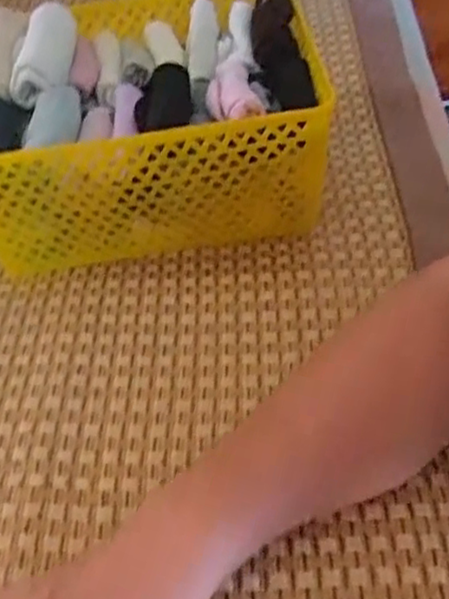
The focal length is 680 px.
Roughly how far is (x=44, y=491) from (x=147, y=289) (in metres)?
0.170

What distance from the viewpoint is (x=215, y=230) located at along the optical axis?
529 mm

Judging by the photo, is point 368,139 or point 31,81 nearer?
point 31,81

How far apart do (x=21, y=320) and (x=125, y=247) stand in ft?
0.319

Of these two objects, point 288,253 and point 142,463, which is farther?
point 288,253

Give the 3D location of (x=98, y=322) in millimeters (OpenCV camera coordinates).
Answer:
(-92, 17, 494)

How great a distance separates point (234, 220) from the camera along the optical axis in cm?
52.2

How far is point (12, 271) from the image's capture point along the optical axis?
532 millimetres

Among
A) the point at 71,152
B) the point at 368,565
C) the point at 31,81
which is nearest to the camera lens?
the point at 368,565

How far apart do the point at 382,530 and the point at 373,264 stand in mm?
203

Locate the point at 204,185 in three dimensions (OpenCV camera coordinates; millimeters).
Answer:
(-15, -81, 489)

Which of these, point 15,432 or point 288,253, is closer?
point 15,432

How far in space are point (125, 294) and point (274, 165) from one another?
145 millimetres

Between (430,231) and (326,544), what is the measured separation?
0.260 m

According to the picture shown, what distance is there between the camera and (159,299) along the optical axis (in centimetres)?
50.6

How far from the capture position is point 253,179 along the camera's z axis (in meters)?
0.495

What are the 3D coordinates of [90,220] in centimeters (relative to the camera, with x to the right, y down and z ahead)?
(-9.9, -5.8, 50.5)

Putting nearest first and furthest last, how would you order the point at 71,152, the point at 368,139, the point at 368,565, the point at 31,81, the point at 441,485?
the point at 368,565, the point at 441,485, the point at 71,152, the point at 31,81, the point at 368,139

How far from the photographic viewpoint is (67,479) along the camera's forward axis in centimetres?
41.6

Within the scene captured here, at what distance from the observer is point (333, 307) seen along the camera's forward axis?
1.617 feet

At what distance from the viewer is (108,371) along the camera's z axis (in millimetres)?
468

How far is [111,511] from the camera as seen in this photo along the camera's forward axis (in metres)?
0.400

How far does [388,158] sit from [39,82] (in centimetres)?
28.4
